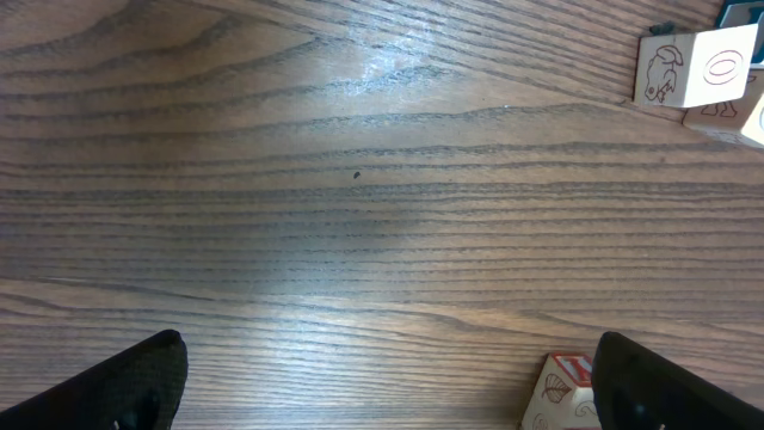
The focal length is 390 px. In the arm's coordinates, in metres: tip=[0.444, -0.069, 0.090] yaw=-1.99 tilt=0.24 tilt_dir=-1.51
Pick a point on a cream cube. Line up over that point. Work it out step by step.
Cream cube: pixel (694, 65)
Spot straight below the gripper: (337, 219)
Offset right in the picture ≈ 0.148 m
Offset up in the picture ≈ 0.070 m
Picture right, in the arm's axes = (cos(yaw), sin(yaw)) = (cos(-1.99), sin(-1.99)) = (-0.407, -0.913)
Picture up, in the arm's axes = (-sin(yaw), cos(yaw)) = (0.913, -0.407)
Move = offset right · picture right + offset up · picture up = 0.148 · (-0.407, -0.913) + 0.070 · (0.913, -0.407) = (0.004, -0.164) m
Goal = tip + move = (0.444, -0.069) + (0.004, -0.164) = (0.448, -0.233) m
Distance to move = √(0.004² + (-0.164)²) = 0.164 m
Lined up before moving (within 0.02 m)? 0.164 ≥ 0.02, so no
